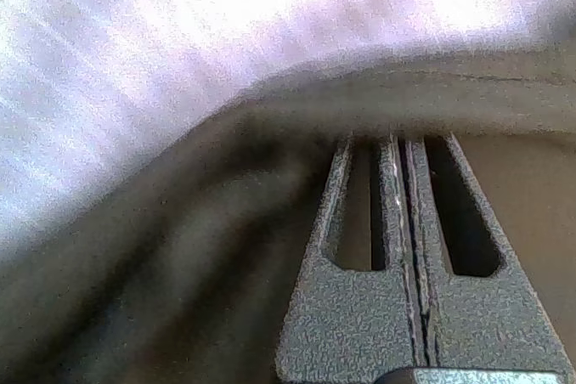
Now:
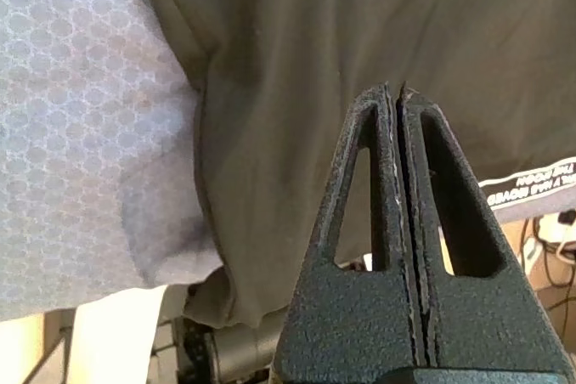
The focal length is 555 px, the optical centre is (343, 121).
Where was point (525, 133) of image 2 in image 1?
out of view
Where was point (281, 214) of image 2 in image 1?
out of view
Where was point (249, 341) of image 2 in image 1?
out of view
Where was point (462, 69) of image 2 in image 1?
out of view
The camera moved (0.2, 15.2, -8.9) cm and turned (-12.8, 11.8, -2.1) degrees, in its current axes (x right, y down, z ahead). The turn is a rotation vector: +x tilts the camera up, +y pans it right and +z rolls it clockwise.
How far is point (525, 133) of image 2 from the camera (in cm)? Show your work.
In image 1: out of view, so can't triangulate
Estimated depth: about 33.9 cm
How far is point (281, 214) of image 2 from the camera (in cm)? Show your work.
In image 1: out of view, so can't triangulate
Estimated depth: about 23.9 cm
